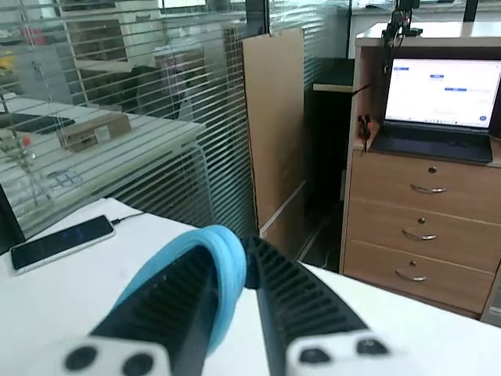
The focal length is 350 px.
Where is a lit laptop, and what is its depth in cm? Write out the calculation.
Location: (441, 101)
Edges: (431, 156), (441, 59)
Size in pixels = √((441 - 431)² + (156 - 59)²) = 98 px
Real size ≈ 31.4 cm
Distance from the camera = focal length × real size / size in pixels = 350 × 31.4 / 98 = 112.1 cm
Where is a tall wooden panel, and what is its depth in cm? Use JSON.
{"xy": [275, 126], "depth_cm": 133.2}
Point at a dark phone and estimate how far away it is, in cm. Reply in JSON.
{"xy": [63, 240], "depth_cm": 63.9}
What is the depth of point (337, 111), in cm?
169.5
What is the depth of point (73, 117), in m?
0.73
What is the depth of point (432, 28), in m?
1.20
